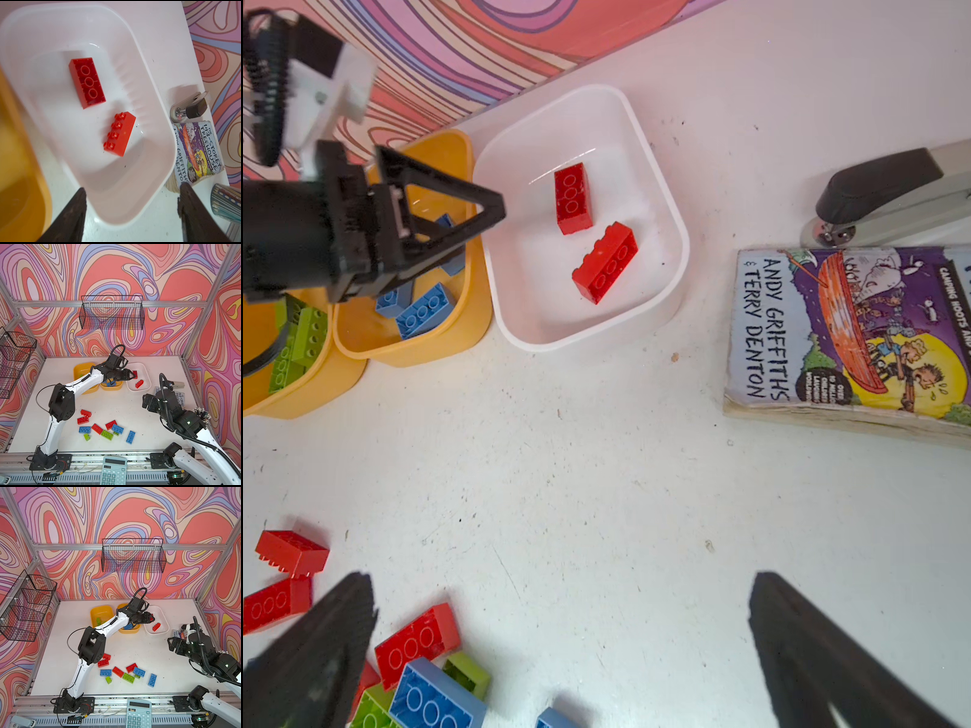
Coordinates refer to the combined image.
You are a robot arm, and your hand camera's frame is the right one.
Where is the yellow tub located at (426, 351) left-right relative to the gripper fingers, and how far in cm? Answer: left by 12.4
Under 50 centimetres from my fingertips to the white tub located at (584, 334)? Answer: Yes.
